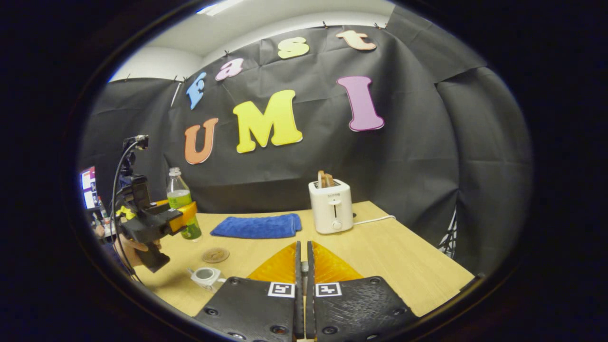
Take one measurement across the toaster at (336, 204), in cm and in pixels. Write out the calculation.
Actual size ≈ 11.9 cm
Opposite edges: (312, 208), (351, 203)
Size in pixels = √((351 - 312)² + (208 - 203)²) = 39 px
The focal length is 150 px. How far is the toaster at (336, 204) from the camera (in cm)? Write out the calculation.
Depth = focal length · actual size / size in pixels = 150 · 11.9 / 39 = 45.8 cm
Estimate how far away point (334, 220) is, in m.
0.429
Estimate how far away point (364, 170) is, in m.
0.614
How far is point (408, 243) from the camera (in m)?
0.281
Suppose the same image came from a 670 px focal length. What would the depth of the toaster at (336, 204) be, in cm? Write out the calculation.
Depth = focal length · actual size / size in pixels = 670 · 11.9 / 39 = 204.4 cm
